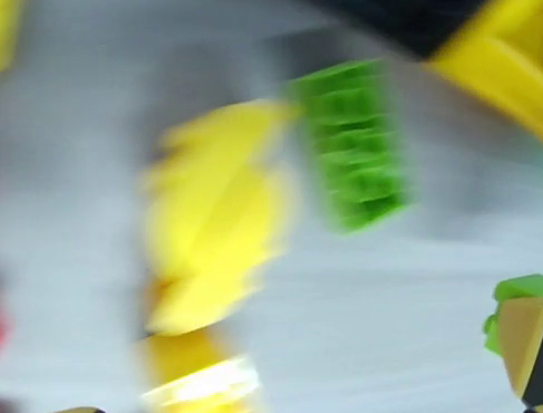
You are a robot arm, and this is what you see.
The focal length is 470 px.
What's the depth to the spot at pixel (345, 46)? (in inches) 7.6 in
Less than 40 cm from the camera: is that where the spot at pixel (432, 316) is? yes
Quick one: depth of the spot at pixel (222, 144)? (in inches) 5.8 in
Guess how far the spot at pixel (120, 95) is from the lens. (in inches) 6.3 in
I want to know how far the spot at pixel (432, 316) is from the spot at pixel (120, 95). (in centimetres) 19.0 cm
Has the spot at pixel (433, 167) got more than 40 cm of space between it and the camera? no
